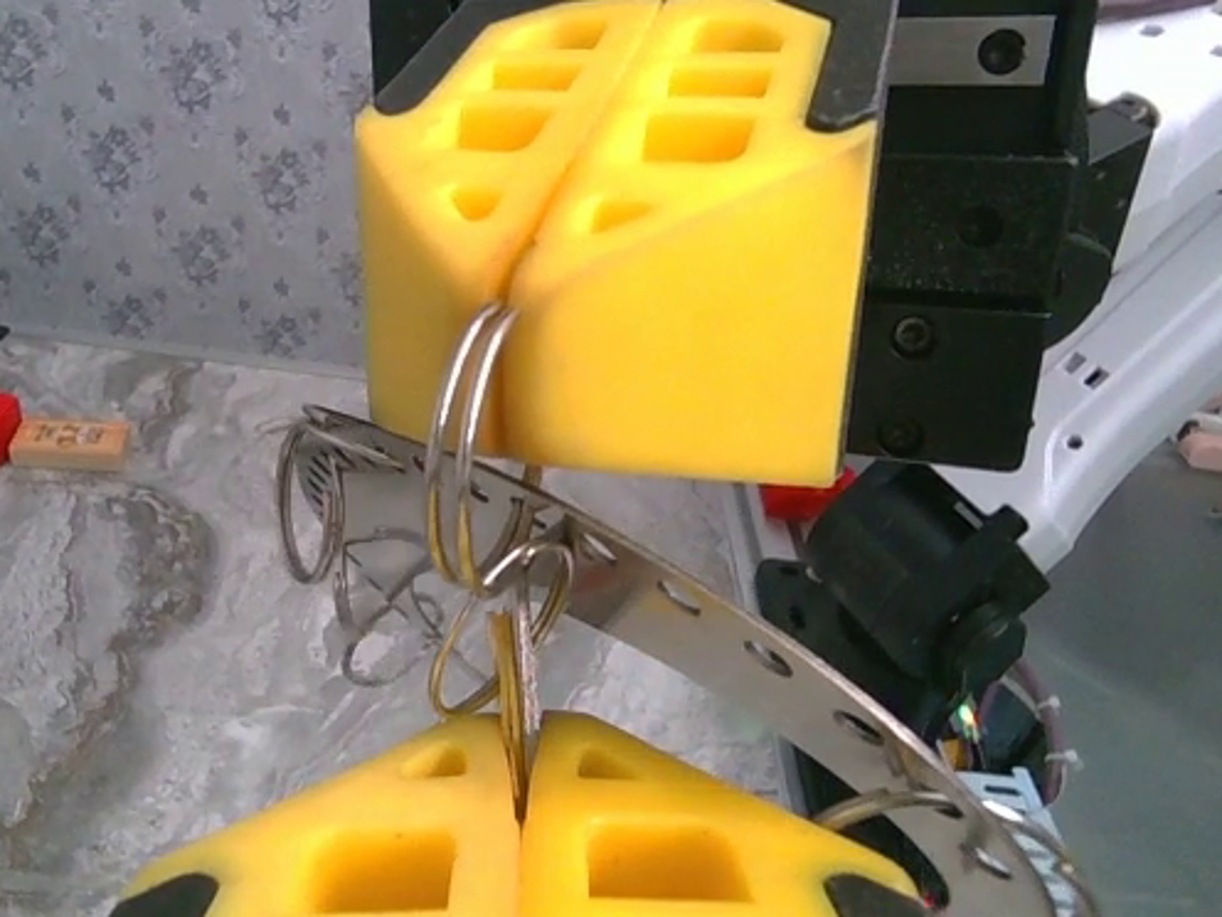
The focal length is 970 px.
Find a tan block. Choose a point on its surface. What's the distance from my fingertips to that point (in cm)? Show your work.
Where the fingertips would meet: pixel (515, 779), depth ≈ 9.3 cm
Tan block: pixel (72, 437), depth ≈ 55.0 cm
Ahead = object depth - fingertip depth = 55.0 - 9.3 = 45.7 cm
Right of the fingertips ≈ -24.7 cm
Down from the fingertips ≈ -2.3 cm
Distance = √(ahead² + right² + down²) = √(45.7² + (-24.7)² + (-2.3)²) = 52.0 cm
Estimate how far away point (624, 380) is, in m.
0.08
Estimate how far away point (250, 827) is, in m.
0.07
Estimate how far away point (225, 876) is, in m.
0.06
